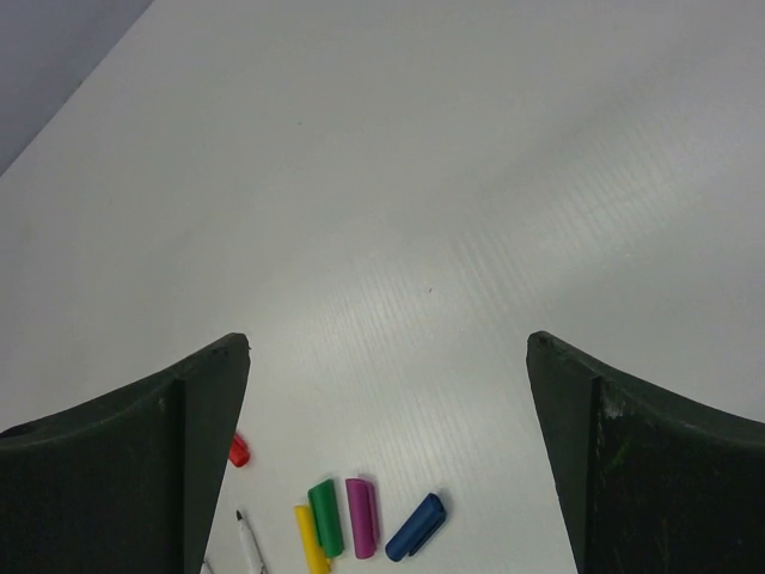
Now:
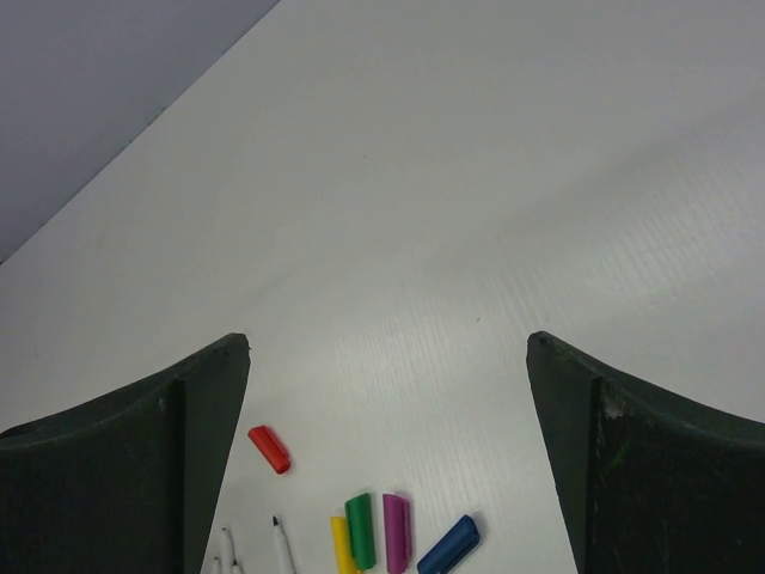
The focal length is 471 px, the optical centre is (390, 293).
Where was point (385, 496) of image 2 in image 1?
[348, 481]
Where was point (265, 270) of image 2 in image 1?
[206, 254]
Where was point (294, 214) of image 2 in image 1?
[231, 191]
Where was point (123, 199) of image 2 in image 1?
[46, 186]
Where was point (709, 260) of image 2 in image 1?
[661, 212]
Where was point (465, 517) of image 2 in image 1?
[430, 495]
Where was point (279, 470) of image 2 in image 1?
[238, 463]
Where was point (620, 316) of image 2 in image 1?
[575, 277]
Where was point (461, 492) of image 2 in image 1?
[425, 470]
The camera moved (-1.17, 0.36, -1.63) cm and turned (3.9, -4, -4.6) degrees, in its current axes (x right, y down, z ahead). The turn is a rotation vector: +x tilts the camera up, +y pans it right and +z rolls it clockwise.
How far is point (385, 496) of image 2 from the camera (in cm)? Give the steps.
In image 1: (348, 481)
Lens distortion: small
Without the rotation = (348, 481) rotated by (-3.9, 4, 4.6) degrees = (364, 515)
Disparity in x = 364 - 385 = -21 px
Pixels from centre = 364 - 390 = -26 px
Depth = (focal length × move right - pixels from centre × move ahead) / disparity = (471 × (-1.17) - (-26) × (-1.63)) / (-21) = (-551.07 - 42.38) / (-21) = -593.45 / (-21) = 28.3 cm
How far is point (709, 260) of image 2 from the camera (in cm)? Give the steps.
In image 1: (661, 212)
Lens distortion: small
Without the rotation = (661, 212) rotated by (-3.9, 4, 4.6) degrees = (709, 266)
Disparity in y = 266 - 260 = 6 px, too small to triangulate
Depth ≈ 22.1 cm
